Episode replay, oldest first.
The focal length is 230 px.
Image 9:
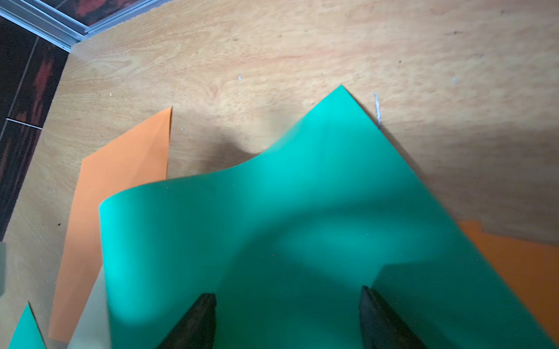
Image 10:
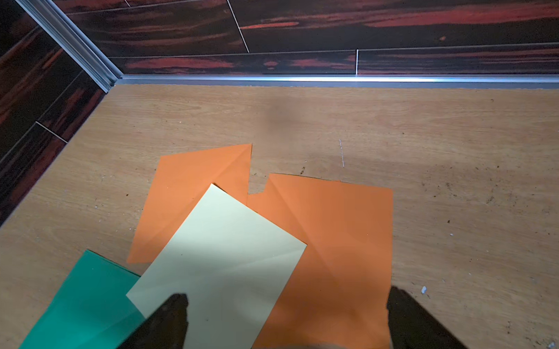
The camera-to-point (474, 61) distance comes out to 39.5 cm.
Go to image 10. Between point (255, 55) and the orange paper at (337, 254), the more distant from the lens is point (255, 55).
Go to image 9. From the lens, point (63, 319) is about 24.0 cm away.
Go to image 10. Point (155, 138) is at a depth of 49.4 cm.
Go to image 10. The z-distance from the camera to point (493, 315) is 24.1 cm.
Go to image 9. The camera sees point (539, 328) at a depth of 7.1 cm.
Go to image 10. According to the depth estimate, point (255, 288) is 30.5 cm from the camera.
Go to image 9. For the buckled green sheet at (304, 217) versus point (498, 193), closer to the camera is point (498, 193).
